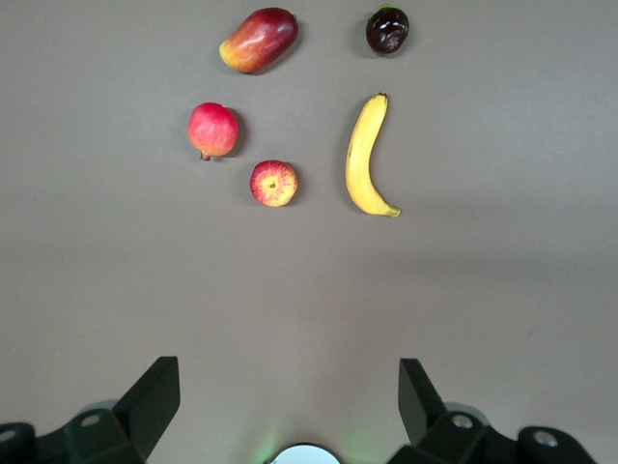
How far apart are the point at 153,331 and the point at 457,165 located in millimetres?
616

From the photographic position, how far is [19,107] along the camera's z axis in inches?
24.74

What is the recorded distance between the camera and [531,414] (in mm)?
682

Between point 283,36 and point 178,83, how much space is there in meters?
0.19

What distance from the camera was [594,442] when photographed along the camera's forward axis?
26.99 inches

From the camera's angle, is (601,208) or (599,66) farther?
(601,208)

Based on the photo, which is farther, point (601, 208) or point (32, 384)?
point (32, 384)

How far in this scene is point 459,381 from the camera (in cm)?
67.9

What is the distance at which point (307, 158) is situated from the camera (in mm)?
614

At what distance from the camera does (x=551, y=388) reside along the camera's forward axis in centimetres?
66.9

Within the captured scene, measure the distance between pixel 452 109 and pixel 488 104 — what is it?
0.06 metres

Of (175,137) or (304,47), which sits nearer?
(304,47)

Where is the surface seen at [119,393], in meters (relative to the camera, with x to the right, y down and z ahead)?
(-0.383, 0.313, 0.737)

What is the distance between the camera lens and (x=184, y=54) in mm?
592

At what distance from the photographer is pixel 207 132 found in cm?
54.8

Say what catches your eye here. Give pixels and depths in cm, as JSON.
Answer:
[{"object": "banana", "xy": [364, 154], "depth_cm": 57.2}]

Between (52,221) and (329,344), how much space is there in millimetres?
548

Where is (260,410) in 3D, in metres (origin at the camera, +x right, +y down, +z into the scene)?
(-0.100, 0.337, 0.721)
